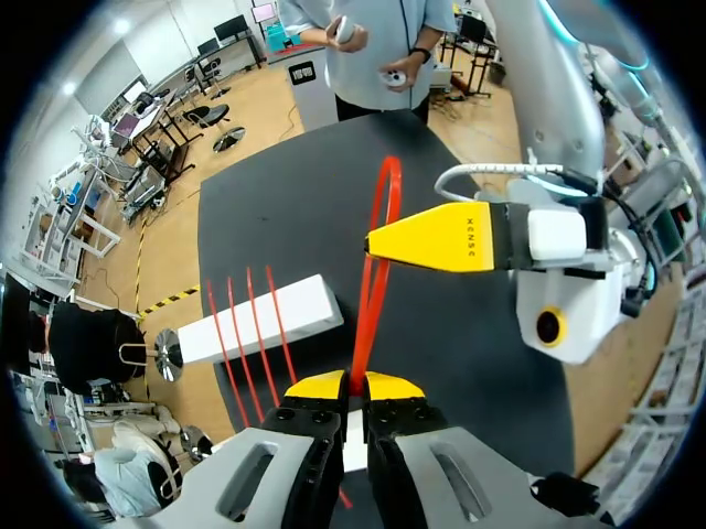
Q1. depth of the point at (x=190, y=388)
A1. 43.9 in

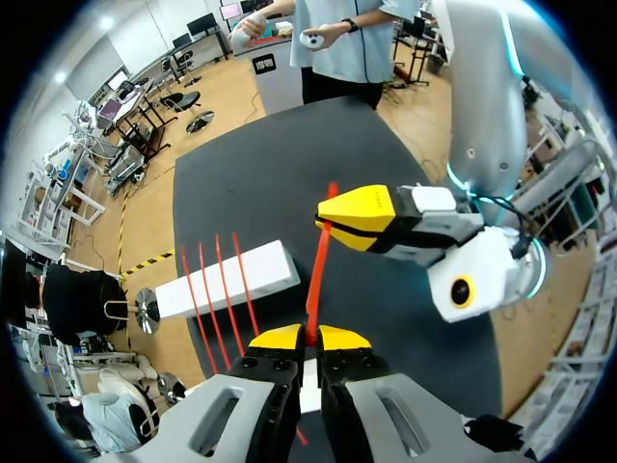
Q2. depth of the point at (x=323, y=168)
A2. 19.3 in

